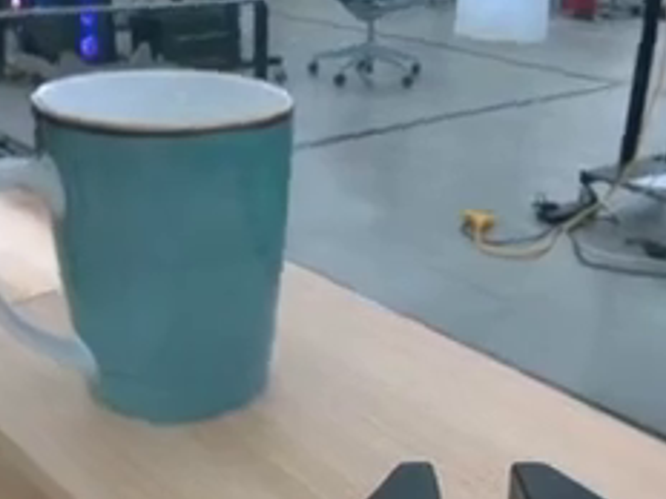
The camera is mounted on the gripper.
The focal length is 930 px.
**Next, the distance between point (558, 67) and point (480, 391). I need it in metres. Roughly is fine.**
4.7 m

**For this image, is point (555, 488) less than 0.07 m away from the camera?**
no

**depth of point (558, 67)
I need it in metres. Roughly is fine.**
4.8 m

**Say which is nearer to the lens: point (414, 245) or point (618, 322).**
point (618, 322)

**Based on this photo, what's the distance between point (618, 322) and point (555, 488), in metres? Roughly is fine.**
2.5 m

